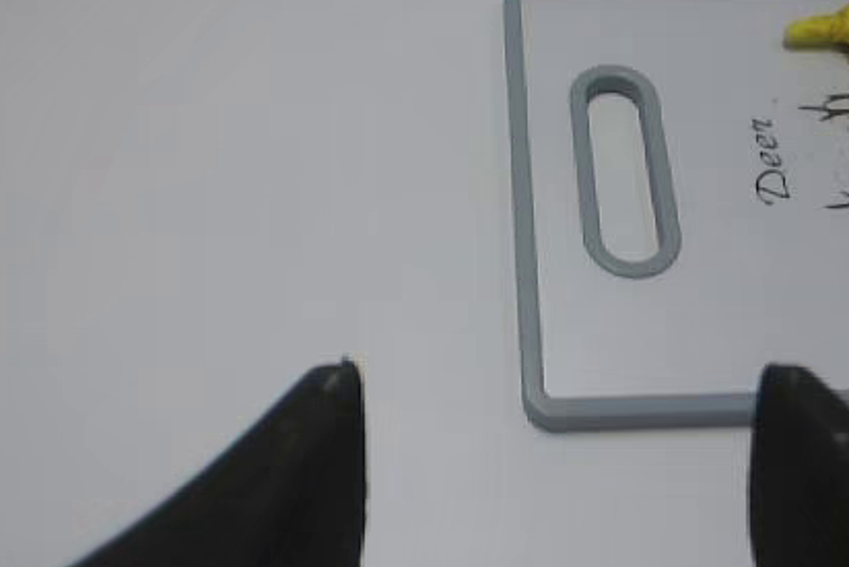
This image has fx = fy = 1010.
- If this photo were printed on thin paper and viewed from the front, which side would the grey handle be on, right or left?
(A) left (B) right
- B
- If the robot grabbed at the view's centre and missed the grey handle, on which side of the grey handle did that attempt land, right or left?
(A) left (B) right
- A
